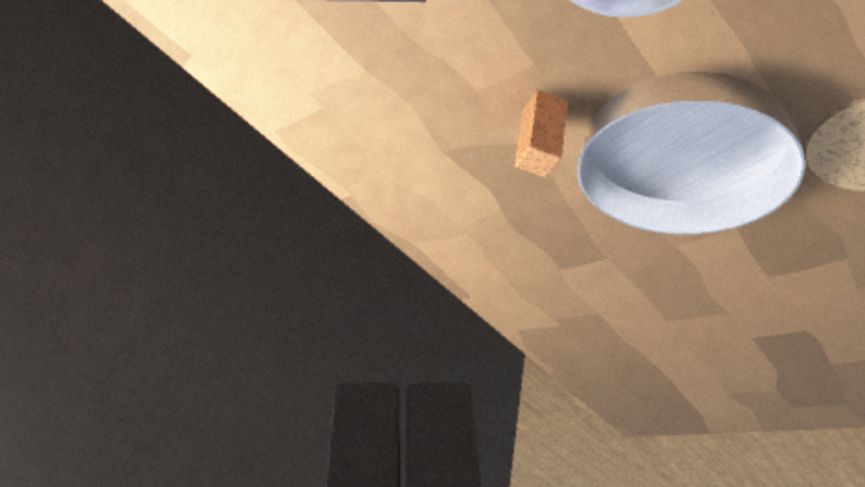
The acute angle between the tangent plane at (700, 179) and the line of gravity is 90°.
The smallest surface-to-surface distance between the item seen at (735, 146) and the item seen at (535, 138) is 1.7 cm.
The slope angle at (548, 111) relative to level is 90°.
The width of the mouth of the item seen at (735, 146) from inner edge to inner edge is 13.9 cm.
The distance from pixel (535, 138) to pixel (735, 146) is 14.3 cm.
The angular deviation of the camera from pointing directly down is 59°.
